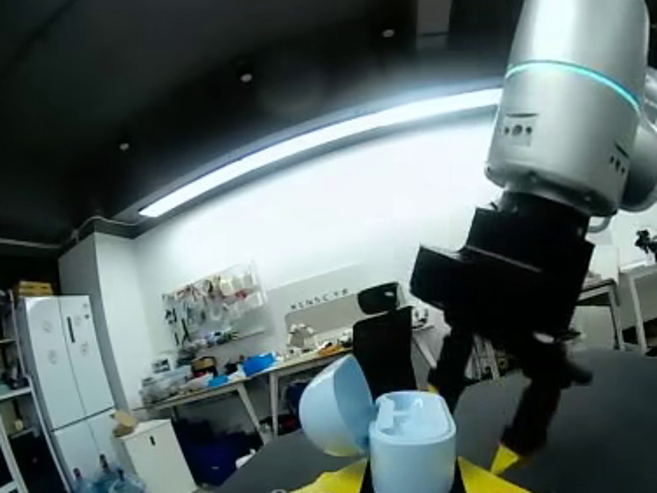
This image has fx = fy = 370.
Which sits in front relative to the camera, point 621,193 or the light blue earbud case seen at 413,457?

The light blue earbud case seen at 413,457 is closer to the camera.

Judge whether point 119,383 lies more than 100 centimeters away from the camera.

Yep.

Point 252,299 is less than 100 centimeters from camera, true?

Nope.

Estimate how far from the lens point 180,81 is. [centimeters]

Depth: 290.2 centimeters.

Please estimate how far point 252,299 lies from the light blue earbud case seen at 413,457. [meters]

They're about 3.370 meters apart.

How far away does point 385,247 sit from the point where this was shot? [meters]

Estimated at 3.181 meters.

